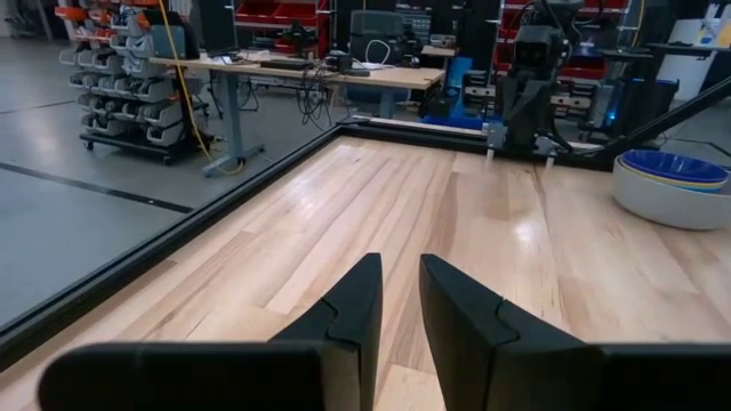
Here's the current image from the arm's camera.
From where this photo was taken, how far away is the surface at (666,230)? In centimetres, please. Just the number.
50.0
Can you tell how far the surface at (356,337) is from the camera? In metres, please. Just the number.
0.061
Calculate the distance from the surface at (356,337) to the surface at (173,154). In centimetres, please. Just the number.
374.0
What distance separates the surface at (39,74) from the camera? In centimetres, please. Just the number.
487.0
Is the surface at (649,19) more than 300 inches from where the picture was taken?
no
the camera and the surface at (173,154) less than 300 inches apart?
yes
